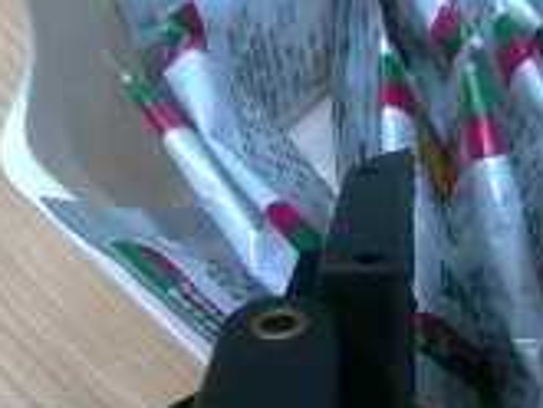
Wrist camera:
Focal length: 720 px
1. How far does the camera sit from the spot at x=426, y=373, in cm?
~11.7 centimetres
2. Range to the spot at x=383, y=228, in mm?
~81 millimetres
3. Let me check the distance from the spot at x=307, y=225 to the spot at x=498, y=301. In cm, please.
~3.7 centimetres
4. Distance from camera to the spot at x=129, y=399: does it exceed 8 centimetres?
yes
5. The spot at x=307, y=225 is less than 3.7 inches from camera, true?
no
